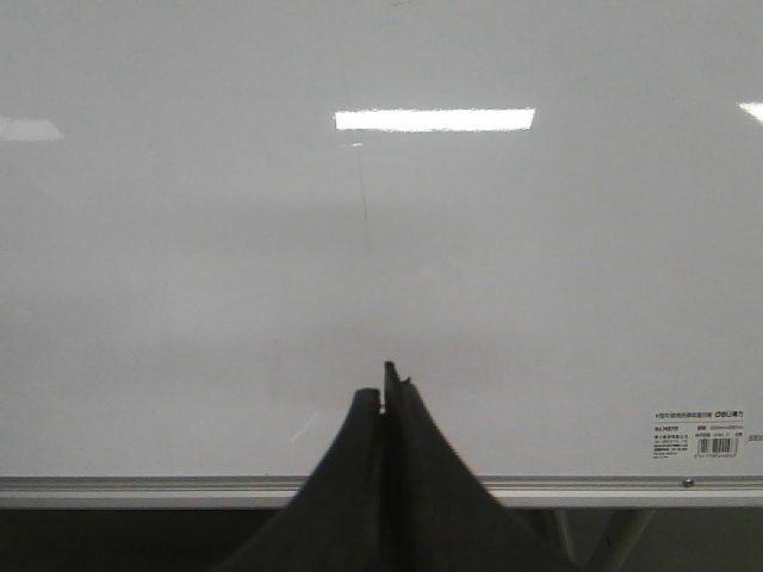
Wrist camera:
How much further along its pointing direction must the tool tip go to reach the level of the product sticker?
[A] 17 centimeters
[B] 31 centimeters
A

What left/right and up/down correction puts the product sticker dead ahead of the jaws?
[A] right by 17 centimeters and down by 12 centimeters
[B] right by 17 centimeters and up by 12 centimeters
[C] left by 17 centimeters and down by 12 centimeters
[D] left by 17 centimeters and up by 12 centimeters
A

